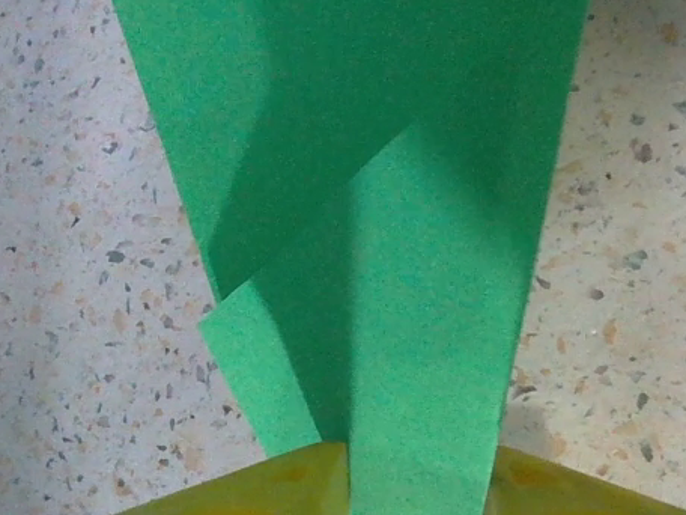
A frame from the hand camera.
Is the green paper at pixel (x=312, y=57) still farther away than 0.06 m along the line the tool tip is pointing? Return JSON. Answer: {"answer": false}
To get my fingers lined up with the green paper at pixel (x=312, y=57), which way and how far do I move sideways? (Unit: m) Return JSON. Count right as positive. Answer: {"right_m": -0.019}
